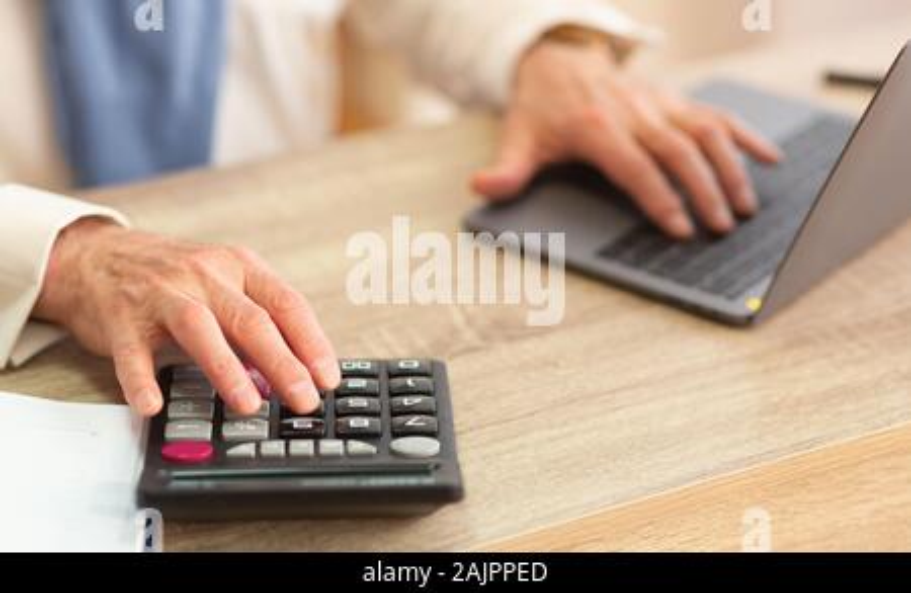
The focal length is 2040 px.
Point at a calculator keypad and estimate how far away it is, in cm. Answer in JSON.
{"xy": [312, 436], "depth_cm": 100.3}
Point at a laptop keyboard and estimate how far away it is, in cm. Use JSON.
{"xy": [752, 233], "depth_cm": 128.0}
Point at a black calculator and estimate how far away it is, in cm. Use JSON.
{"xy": [308, 452], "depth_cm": 98.8}
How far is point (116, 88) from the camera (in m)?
1.599
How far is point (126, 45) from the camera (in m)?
1.585
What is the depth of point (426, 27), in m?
1.662
